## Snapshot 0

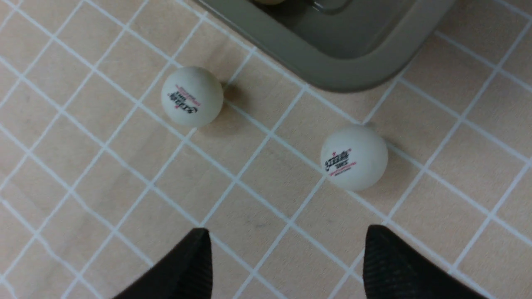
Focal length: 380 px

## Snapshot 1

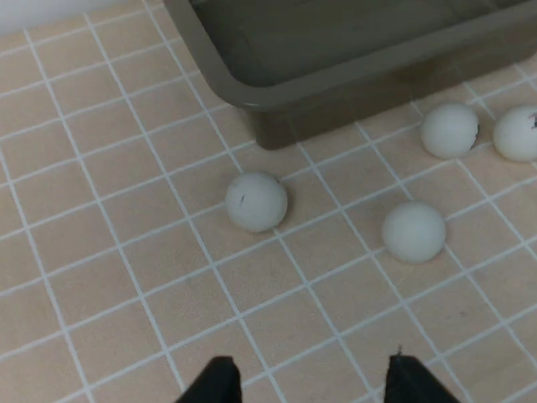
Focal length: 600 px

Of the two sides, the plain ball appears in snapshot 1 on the right.
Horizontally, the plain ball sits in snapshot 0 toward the right.
